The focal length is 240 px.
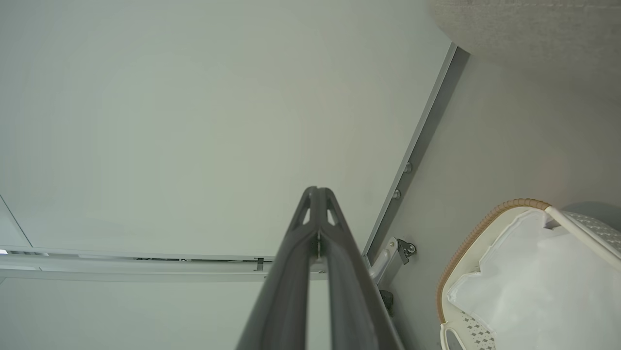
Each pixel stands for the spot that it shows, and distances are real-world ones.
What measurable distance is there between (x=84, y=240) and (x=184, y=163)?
461 mm

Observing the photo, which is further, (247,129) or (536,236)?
(247,129)

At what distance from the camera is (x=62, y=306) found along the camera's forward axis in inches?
23.06

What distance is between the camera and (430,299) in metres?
0.683

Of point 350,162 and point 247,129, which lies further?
point 350,162

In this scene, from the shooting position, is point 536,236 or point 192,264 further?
point 192,264

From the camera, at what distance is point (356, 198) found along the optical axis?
0.805 metres

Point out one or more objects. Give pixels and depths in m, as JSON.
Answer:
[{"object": "basket", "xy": [478, 228], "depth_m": 0.387}]

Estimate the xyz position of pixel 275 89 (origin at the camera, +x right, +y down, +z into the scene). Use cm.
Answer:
(-8.5, -21.0, 58.6)

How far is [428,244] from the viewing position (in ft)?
2.320

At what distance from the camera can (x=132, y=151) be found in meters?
0.609

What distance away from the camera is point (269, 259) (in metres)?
0.908

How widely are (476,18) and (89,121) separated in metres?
0.767

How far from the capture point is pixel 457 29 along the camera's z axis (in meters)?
0.260

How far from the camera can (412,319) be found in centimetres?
74.8

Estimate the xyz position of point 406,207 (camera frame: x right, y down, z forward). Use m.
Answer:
(0.335, 0.114, 0.829)

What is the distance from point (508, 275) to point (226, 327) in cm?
66.9

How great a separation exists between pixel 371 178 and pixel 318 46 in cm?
42.0
